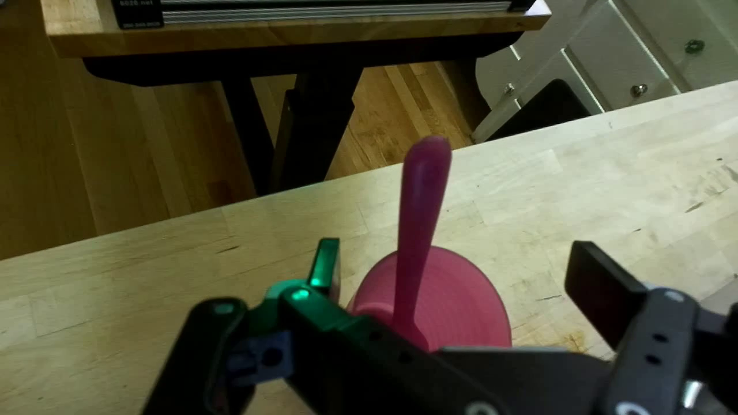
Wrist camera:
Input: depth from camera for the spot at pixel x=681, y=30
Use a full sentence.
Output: The spot at pixel x=681, y=30 lies at roughly 87.5 centimetres from the camera.
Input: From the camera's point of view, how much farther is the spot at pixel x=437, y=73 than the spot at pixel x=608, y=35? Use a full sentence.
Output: Along the optical axis, the spot at pixel x=437, y=73 is offset behind the spot at pixel x=608, y=35 by 62.5 centimetres.
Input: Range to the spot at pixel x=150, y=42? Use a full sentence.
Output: The estimated depth of the spot at pixel x=150, y=42 from the camera is 40.3 centimetres.
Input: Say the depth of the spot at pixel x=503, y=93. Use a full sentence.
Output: The depth of the spot at pixel x=503, y=93 is 135.3 centimetres.
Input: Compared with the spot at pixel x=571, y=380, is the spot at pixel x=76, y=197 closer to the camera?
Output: No.
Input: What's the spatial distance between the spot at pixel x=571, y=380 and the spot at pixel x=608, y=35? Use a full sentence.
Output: A string stretched from the spot at pixel x=571, y=380 to the spot at pixel x=608, y=35 would measure 114.8 centimetres.
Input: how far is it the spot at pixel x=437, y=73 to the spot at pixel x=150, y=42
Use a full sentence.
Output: The Euclidean distance from the spot at pixel x=437, y=73 to the spot at pixel x=150, y=42 measures 136.2 centimetres.
